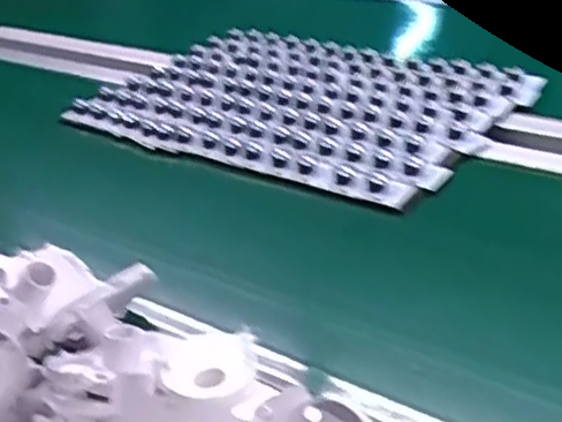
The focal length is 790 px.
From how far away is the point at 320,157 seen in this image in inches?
32.00

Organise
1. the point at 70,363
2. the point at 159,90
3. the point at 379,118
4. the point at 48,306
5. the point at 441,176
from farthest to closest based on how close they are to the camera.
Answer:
the point at 159,90
the point at 379,118
the point at 441,176
the point at 48,306
the point at 70,363

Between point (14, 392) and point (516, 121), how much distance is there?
59.7 centimetres

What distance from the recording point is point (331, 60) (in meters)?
1.018

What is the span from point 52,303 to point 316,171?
311mm

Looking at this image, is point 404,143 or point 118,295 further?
point 404,143

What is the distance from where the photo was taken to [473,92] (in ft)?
2.962

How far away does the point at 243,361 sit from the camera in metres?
0.533

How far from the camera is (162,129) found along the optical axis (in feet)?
2.897

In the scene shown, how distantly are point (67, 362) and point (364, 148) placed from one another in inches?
15.90

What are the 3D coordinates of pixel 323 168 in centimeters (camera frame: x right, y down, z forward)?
(4.2, -4.2, 79.3)

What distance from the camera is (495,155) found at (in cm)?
80.9

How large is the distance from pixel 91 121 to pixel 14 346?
0.443 m

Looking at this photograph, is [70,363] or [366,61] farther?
[366,61]

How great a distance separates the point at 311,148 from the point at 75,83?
1012mm

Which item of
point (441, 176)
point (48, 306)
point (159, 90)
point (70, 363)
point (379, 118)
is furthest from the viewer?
point (159, 90)

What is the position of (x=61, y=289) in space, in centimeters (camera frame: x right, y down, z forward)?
(-16.7, 6.0, 59.2)

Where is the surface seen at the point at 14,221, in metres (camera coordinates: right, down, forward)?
(-0.530, 0.022, 1.544)

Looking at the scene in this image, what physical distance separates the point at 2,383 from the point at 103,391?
2.75 inches

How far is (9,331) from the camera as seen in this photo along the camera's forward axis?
0.549m

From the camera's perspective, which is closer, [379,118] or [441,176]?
[441,176]

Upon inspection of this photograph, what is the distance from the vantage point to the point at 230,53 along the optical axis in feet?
3.478

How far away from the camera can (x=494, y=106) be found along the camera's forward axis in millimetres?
880
